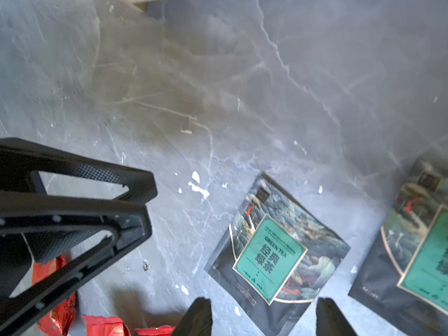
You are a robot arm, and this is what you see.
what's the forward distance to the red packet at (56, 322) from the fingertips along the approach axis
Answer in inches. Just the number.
4.4
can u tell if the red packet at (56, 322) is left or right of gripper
left
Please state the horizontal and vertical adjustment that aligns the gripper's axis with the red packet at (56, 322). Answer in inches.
8.9 to the left, then 7.0 down
